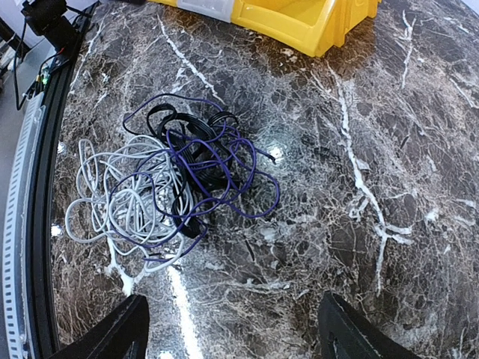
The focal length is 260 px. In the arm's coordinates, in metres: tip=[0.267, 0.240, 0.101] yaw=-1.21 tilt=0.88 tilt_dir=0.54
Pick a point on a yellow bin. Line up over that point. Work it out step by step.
Yellow bin: pixel (308, 25)
Where the gripper would land: (260, 299)
Gap right in the picture ≈ 0.067 m
Gap up in the picture ≈ 0.229 m
Picture right, in the arm's axes = (cos(yaw), sin(yaw)) = (cos(-1.21), sin(-1.21)) = (0.353, -0.936)
Picture up, in the arm's axes = (-sin(yaw), cos(yaw)) = (0.936, 0.353)
Move = gap right × picture right + gap up × picture up = 0.067 × (0.353, -0.936) + 0.229 × (0.936, 0.353) = (0.238, 0.018) m
New position = tip + move = (0.267, 0.240) + (0.238, 0.018) = (0.505, 0.258) m
Distance to move = √(0.238² + 0.018²) = 0.239 m
Already lined up (within 0.02 m)? 0.239 ≥ 0.02, so no
